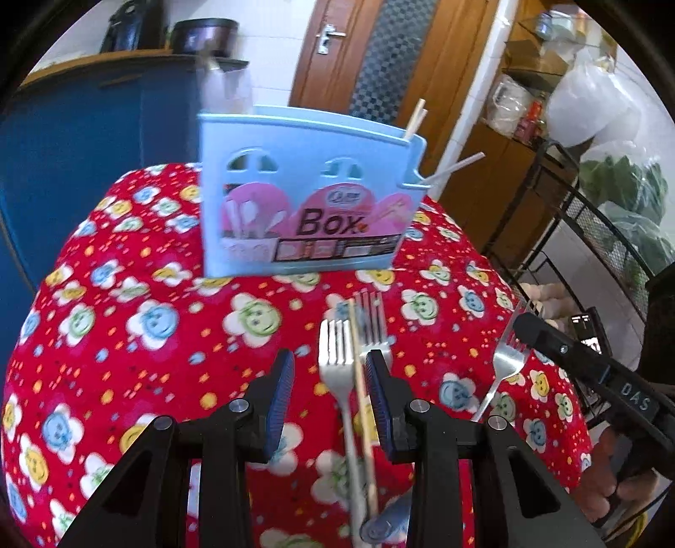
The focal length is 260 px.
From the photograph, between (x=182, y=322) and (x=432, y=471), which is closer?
(x=432, y=471)

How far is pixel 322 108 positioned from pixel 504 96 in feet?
2.94

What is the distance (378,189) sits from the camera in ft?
0.61

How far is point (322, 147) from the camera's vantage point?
0.486 ft

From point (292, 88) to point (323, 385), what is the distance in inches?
53.35

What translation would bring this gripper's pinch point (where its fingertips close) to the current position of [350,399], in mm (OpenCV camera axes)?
(12, 39, 31)

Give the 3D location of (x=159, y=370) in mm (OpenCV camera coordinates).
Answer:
(-113, 53, 137)

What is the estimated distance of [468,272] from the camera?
28.7 cm

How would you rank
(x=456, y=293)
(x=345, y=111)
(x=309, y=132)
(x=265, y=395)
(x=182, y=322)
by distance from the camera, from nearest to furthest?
(x=265, y=395)
(x=309, y=132)
(x=182, y=322)
(x=456, y=293)
(x=345, y=111)

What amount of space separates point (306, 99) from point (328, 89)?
0.12 m

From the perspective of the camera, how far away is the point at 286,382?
103mm

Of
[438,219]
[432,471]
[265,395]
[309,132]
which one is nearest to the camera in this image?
[432,471]

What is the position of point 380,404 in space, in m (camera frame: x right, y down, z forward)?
(0.017, 0.041, 0.084)

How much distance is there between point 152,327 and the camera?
147mm

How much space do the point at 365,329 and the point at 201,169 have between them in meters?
0.17

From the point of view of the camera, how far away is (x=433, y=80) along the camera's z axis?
0.93 meters

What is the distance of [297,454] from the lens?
0.418 ft

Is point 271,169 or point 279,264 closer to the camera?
point 271,169

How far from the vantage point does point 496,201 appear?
830 millimetres

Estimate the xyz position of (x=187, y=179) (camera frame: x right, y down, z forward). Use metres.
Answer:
(-0.211, -0.159, 0.312)

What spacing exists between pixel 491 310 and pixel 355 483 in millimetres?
234

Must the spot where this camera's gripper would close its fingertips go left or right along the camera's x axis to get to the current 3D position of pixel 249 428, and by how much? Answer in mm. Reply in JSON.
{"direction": "left", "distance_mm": 26}

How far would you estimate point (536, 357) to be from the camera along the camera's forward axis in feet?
0.71

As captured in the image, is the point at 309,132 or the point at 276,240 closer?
the point at 309,132

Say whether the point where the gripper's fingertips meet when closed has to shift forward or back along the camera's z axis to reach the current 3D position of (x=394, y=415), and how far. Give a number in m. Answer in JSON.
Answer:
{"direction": "back", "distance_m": 0.055}

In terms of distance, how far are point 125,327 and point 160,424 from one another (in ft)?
0.40

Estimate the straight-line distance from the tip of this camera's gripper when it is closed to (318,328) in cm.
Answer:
6.1
